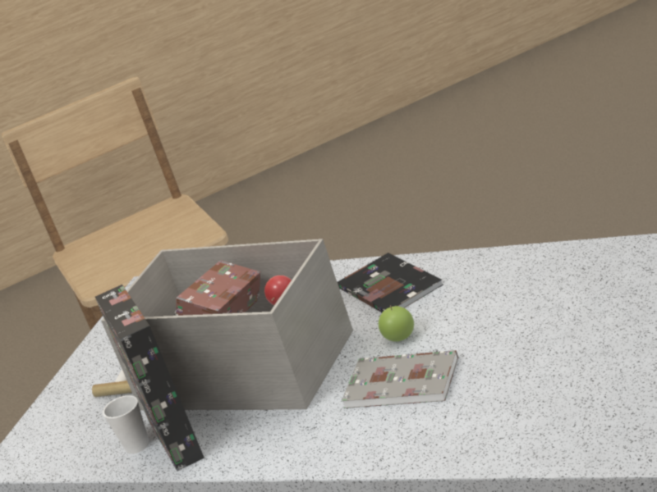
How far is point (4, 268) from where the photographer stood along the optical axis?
16.070 feet

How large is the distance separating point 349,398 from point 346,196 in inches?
91.88

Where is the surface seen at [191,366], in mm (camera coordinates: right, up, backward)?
(-263, -233, -2572)

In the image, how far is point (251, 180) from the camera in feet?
16.84

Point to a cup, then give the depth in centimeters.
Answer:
[127, 423], 252.0 centimeters

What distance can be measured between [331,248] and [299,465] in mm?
2116

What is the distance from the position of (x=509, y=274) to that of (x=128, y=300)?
2.605ft

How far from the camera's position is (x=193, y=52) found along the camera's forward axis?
193.42 inches

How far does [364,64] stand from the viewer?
520.6cm

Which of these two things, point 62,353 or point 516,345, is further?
point 62,353

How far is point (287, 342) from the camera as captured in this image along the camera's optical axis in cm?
247.1

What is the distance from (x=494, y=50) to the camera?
541.9 centimetres

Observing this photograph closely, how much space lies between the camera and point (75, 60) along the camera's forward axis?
4.75 meters

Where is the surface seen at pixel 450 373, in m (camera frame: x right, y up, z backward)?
(0.226, -0.237, -2.474)

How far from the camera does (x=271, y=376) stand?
251.0cm

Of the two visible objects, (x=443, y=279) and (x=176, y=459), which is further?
(x=443, y=279)

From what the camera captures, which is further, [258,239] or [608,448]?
[258,239]

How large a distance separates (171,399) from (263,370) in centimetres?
19.3
